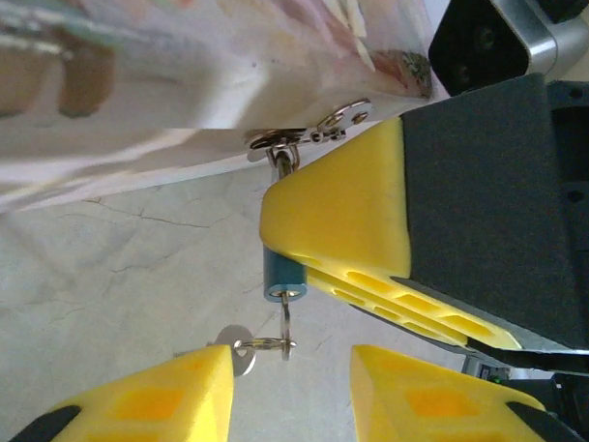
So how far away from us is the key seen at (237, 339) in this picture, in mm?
The key seen at (237, 339) sits about 150 mm away.
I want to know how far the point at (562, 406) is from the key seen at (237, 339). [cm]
The distance is about 37.8 cm.
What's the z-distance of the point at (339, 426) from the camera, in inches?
Approximately 7.5 in.
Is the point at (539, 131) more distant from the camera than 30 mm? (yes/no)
yes
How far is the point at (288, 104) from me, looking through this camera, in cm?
It's roughly 8.0 cm from the lens.
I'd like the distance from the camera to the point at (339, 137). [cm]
I'd estimate 11.3 cm.
